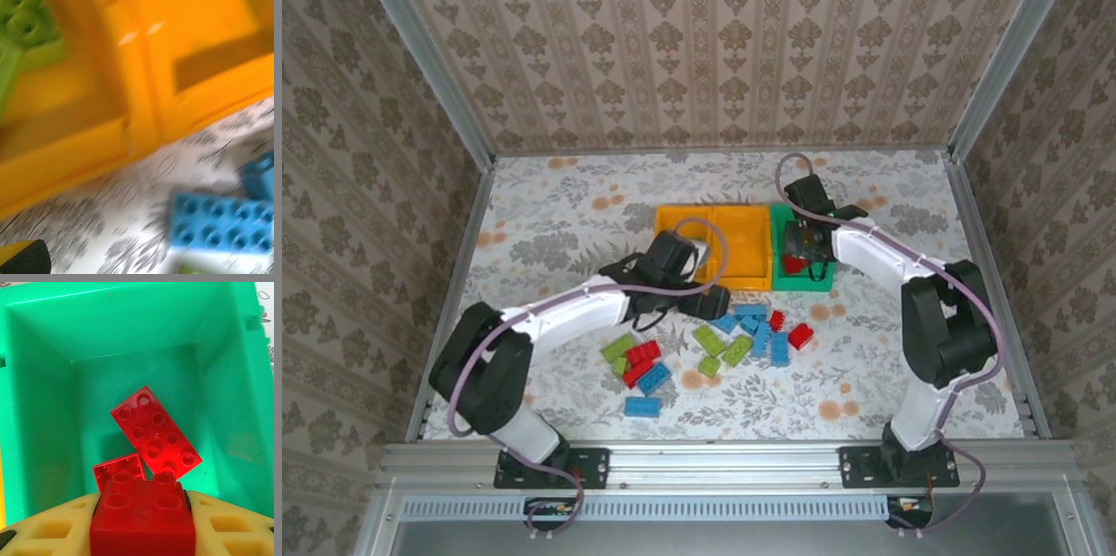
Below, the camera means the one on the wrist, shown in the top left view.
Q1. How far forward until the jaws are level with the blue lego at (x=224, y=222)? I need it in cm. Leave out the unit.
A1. 5.5

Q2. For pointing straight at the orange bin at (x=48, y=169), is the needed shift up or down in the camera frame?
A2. up

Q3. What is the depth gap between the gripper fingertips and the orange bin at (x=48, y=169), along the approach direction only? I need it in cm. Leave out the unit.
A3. 3.8

